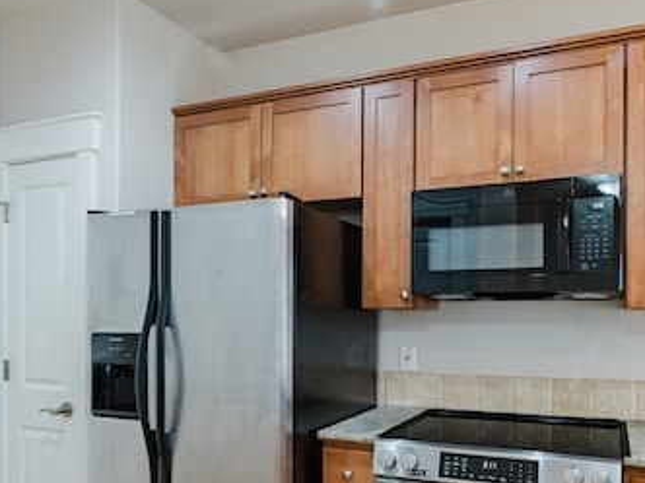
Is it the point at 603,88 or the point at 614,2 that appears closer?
the point at 603,88

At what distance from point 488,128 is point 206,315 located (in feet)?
4.11

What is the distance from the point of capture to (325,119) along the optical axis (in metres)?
2.55

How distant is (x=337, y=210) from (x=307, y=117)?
1.37 feet

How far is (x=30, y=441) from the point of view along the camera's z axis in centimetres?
269

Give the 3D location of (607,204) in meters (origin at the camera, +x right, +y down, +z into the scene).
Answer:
(0.98, -0.12, 1.92)

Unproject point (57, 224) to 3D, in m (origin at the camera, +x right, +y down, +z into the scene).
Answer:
(-1.16, -0.06, 2.72)

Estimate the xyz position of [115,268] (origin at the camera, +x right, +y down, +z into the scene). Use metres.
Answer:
(-0.76, 0.11, 2.26)

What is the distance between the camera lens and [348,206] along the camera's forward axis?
8.48ft

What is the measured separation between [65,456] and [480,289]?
1.95 meters

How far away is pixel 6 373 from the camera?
279 centimetres

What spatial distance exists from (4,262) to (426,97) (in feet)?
6.76

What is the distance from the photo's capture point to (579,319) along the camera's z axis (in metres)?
2.26

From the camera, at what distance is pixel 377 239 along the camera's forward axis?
2.36 m

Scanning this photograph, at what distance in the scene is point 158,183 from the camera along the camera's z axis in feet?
9.39

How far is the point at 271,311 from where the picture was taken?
6.39ft

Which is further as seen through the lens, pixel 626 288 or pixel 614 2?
pixel 614 2

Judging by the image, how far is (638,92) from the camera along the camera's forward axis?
196 centimetres

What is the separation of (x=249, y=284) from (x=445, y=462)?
88 cm

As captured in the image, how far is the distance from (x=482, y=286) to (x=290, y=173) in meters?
1.00

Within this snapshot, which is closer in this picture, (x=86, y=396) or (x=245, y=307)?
(x=245, y=307)
